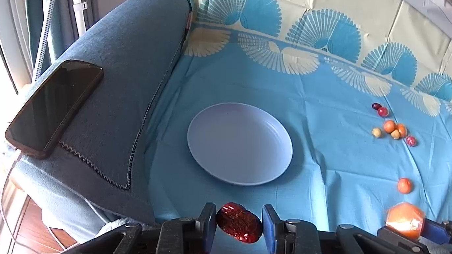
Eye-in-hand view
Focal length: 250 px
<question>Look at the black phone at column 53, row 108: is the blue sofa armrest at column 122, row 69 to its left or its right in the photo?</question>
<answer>right</answer>
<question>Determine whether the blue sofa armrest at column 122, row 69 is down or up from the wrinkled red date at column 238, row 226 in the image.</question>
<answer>up</answer>
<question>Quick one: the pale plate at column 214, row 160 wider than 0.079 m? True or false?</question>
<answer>true</answer>
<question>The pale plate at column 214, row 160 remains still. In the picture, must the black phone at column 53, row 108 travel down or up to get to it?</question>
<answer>down</answer>
